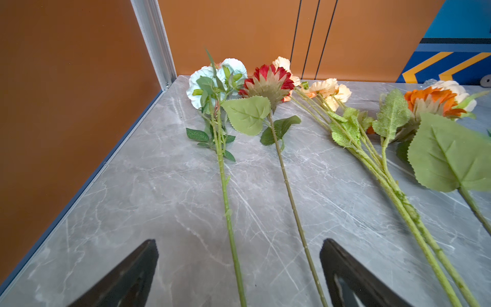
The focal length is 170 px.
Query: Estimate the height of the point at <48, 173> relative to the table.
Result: 22 mm.
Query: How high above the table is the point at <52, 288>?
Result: 0 mm.
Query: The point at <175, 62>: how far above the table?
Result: 20 mm.
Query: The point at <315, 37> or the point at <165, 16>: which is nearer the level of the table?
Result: The point at <315, 37>.
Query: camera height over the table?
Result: 198 mm.
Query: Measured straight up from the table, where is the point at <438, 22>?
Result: 102 mm.
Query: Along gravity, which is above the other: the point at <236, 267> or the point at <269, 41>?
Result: The point at <269, 41>.
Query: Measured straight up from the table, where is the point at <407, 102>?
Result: 63 mm.
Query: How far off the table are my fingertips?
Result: 95 mm.
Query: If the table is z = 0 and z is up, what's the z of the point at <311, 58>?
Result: 32 mm.
